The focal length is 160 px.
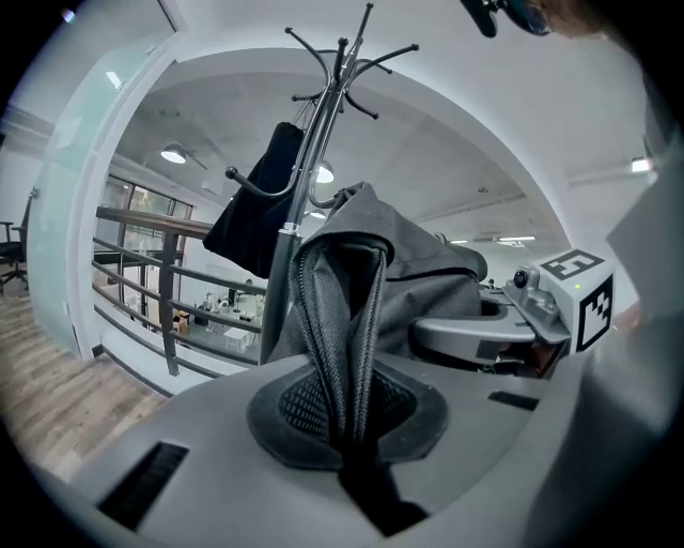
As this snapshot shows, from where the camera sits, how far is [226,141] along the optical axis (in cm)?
266.2

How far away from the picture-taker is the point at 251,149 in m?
3.019

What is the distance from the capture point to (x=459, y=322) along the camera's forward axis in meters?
0.105

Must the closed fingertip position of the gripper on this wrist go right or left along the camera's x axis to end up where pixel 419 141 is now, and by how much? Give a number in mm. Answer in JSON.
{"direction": "right", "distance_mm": 1504}

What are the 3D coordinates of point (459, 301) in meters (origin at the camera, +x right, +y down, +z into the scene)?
(0.120, 0.031, 0.141)

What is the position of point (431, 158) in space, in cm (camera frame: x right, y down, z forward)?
(191.7, -236.3, 275.0)

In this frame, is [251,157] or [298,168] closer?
[298,168]

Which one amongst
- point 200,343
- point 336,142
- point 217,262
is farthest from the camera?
point 217,262

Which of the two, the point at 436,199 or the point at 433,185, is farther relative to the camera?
the point at 436,199

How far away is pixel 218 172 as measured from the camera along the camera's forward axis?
3178 mm

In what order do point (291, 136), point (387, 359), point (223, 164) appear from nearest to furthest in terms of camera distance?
point (387, 359)
point (291, 136)
point (223, 164)

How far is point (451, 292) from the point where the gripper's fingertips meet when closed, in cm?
11.2

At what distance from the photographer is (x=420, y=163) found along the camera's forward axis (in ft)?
9.730

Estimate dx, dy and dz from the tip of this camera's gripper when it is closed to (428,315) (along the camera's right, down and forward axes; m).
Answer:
(0.075, -0.011, 0.030)

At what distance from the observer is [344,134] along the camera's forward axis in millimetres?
2604

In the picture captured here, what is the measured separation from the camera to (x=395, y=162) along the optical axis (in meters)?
3.137

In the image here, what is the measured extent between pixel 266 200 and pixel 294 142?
0.134m

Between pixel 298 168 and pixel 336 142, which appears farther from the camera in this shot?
pixel 336 142

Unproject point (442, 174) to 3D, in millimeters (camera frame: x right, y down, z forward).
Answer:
(2376, -2220, 3057)

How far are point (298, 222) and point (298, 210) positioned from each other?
0.86 inches

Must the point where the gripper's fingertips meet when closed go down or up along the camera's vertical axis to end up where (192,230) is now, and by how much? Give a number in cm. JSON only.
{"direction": "up", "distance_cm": 22.8}

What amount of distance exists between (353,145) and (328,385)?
152.88 inches

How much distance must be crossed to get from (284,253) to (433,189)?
4.726 metres

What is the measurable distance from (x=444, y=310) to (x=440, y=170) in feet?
13.854

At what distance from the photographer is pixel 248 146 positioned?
290.4 cm

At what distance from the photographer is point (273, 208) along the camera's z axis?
0.276 m

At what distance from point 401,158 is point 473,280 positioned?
3.956 meters
